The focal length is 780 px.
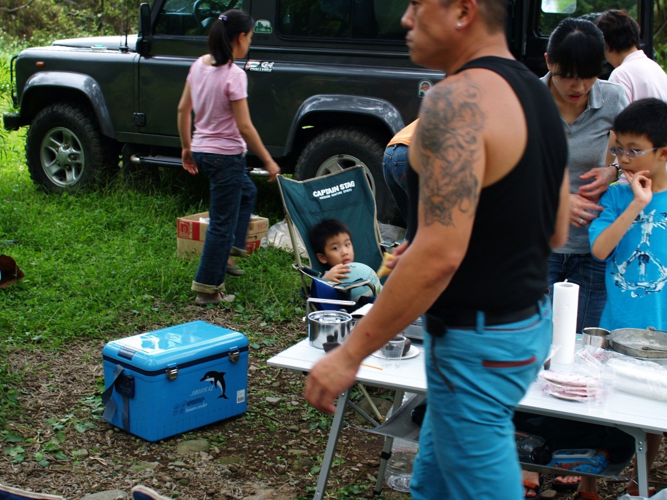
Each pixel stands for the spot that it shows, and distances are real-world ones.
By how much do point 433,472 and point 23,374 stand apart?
9.43 feet

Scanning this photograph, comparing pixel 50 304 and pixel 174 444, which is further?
pixel 50 304

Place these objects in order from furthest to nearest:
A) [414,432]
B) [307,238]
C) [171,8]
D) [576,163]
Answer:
[171,8] > [307,238] > [576,163] > [414,432]

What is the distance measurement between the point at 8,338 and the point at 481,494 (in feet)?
11.7

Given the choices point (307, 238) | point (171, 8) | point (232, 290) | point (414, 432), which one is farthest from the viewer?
point (171, 8)

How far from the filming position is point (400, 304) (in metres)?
1.76

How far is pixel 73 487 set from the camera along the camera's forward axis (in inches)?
127

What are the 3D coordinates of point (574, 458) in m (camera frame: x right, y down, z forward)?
(0.86, 0.75, 2.79)

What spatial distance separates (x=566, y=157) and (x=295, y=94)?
486 centimetres

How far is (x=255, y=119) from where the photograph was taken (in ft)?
22.1

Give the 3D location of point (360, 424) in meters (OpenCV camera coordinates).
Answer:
(0.14, 0.87, 3.91)

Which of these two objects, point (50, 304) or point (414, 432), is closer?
point (414, 432)

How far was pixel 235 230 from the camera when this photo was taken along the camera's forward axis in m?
5.79

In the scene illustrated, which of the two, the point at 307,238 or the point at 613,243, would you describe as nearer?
the point at 613,243

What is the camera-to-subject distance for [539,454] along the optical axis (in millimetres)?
2775

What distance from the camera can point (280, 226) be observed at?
6633 mm

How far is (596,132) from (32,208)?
17.9 feet

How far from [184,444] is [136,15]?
16.4 meters

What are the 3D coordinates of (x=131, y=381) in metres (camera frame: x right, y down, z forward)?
(-0.92, 0.60, 3.57)

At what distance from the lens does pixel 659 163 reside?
315 cm

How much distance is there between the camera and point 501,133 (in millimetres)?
1709

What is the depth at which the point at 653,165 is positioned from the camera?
313 centimetres

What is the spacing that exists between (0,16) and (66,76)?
17431mm
